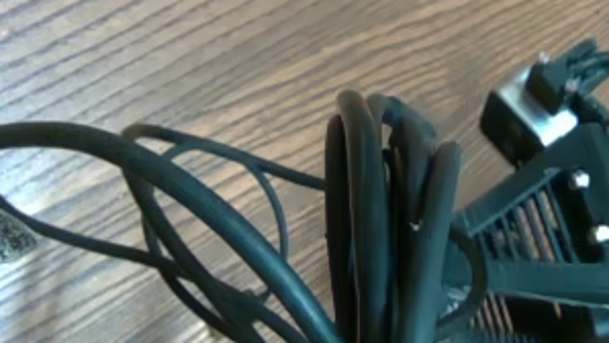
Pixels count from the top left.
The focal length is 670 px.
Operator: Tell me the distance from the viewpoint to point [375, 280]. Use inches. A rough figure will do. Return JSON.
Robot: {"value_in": 3}
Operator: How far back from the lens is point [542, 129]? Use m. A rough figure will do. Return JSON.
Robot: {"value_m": 0.29}
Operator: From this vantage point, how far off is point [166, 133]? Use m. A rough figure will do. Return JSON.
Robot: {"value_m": 0.33}
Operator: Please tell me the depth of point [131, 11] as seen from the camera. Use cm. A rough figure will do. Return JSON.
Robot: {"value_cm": 34}
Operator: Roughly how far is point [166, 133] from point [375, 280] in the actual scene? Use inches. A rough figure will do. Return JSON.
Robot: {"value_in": 10}
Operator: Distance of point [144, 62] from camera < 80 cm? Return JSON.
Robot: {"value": true}
